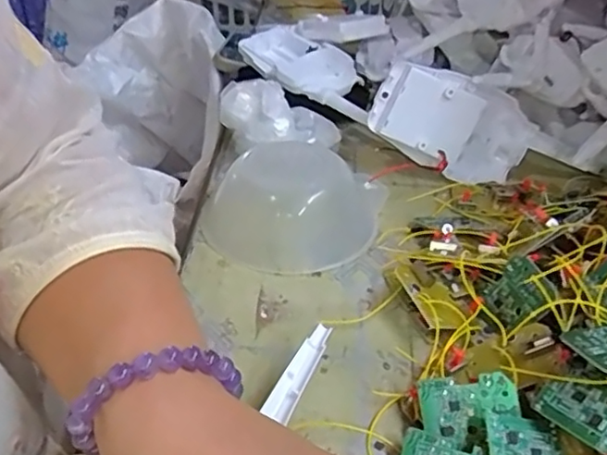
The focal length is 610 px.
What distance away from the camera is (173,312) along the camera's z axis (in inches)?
9.72

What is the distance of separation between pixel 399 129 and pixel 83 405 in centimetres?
29.0

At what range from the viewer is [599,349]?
260 mm

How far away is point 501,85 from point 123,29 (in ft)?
1.551

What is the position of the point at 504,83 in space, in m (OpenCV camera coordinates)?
(0.136, -0.097, 0.429)

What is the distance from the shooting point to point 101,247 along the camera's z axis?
256 mm

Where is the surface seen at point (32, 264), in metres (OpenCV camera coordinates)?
(-0.116, 0.016, 0.254)

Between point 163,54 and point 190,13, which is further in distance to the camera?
point 163,54

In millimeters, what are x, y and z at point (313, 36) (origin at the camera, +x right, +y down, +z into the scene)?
(7, -165, 540)

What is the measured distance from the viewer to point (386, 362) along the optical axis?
1.008 feet

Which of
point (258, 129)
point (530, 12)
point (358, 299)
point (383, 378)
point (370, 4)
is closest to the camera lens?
point (383, 378)

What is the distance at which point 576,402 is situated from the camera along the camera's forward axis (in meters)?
0.258

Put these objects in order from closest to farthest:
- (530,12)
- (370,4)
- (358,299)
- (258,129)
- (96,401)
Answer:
(96,401)
(358,299)
(258,129)
(530,12)
(370,4)

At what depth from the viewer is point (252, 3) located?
1.165m

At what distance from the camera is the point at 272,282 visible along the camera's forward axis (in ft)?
1.136

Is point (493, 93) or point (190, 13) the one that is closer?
point (493, 93)

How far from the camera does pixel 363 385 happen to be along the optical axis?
11.62 inches

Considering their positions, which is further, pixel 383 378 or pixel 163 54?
pixel 163 54

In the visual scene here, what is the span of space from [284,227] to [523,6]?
11.25 inches

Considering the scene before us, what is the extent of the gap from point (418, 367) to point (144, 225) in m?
0.151

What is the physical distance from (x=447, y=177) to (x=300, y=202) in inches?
5.31

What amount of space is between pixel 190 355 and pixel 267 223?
0.536 ft

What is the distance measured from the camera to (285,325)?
0.322m
